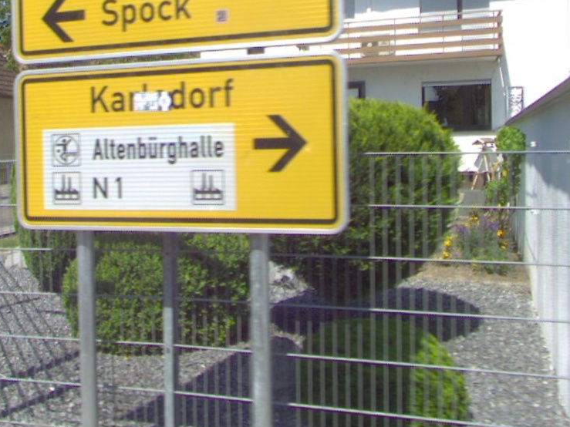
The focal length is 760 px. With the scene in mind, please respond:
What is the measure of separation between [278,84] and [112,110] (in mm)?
684

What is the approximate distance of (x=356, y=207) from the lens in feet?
9.54

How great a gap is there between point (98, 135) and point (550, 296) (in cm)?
383

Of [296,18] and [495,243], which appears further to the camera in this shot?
[495,243]

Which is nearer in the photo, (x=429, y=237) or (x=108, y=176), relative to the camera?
(x=108, y=176)

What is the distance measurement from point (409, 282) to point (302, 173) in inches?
103

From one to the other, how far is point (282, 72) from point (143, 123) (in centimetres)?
58

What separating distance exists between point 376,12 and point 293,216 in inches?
34.8

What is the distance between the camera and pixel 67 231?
3.25 metres

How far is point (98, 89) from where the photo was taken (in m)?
2.95

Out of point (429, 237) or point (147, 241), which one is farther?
point (429, 237)

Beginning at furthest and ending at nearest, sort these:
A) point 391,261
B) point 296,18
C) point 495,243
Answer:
1. point 495,243
2. point 391,261
3. point 296,18

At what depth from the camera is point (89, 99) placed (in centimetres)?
297

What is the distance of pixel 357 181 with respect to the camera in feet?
9.51

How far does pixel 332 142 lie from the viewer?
2.75 meters

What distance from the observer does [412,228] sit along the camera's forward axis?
4919 mm

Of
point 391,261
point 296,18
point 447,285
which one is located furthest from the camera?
point 447,285

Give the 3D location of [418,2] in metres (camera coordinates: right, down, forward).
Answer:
(3.56, -5.52, 21.19)

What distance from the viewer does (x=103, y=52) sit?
294 centimetres

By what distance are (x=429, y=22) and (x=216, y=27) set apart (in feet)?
63.7

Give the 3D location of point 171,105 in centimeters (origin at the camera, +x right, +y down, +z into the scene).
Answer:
(-47, -43, 310)

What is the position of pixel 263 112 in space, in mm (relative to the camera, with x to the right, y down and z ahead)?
(-82, -356, 2792)

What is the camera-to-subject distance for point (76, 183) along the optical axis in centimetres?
302
